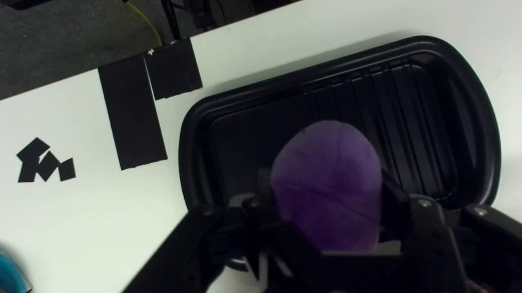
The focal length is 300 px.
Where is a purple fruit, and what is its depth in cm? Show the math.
Position in the image: (326, 175)
Endpoints: (270, 183), (381, 187)
Span in pixels = sqrt((381 - 270)^2 + (187 - 183)^2) = 111 px
Actual span ≈ 5.4 cm
Depth = focal length * actual span / span in pixels = 300 * 5.4 / 111 = 14.6 cm
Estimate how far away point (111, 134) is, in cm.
30.1
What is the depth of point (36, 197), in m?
0.31
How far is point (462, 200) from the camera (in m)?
0.24
